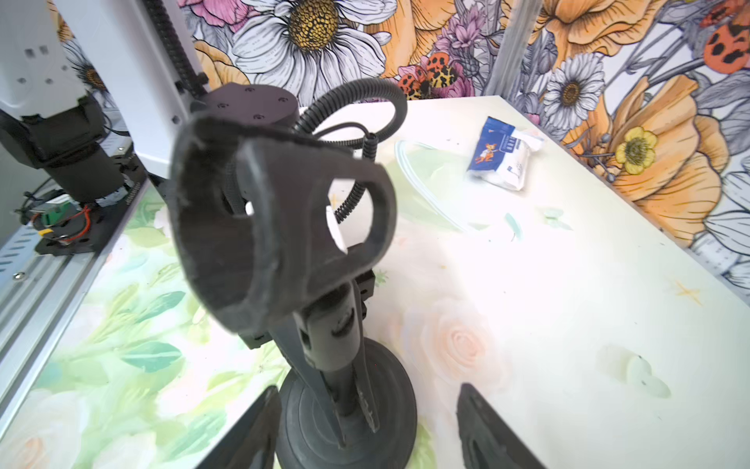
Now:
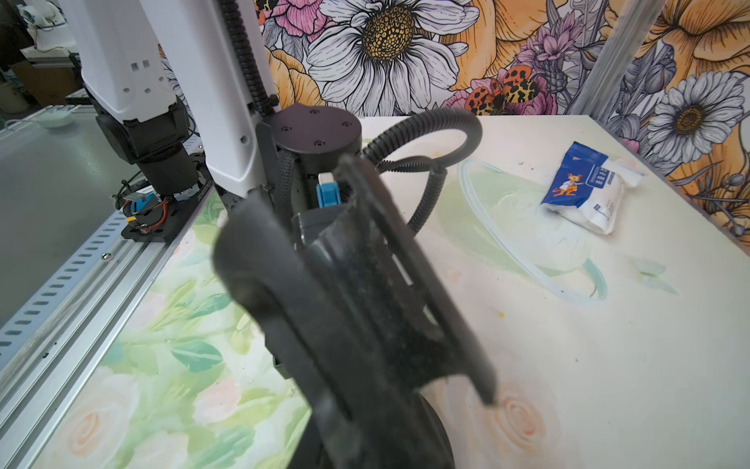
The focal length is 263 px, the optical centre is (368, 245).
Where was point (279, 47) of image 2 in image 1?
[200, 38]
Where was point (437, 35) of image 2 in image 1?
[361, 25]
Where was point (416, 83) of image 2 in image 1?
[348, 72]
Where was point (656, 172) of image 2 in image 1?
[553, 138]
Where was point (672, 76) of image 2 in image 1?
[556, 58]
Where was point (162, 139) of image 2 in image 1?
[74, 138]
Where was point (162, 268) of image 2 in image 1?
[94, 279]
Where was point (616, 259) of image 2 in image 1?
[528, 209]
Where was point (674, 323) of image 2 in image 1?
[571, 251]
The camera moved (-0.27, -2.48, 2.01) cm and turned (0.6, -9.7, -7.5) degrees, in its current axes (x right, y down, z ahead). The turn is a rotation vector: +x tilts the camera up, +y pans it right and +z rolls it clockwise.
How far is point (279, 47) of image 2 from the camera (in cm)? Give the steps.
In image 1: (200, 38)
Lens distortion: small, but non-square pixels can throw off triangulation
Depth by eye ≈ 52.7 cm
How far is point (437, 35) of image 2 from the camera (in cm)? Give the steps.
In image 1: (361, 25)
Lens distortion: small, but non-square pixels can throw off triangulation
Depth by eye ≈ 50.3 cm
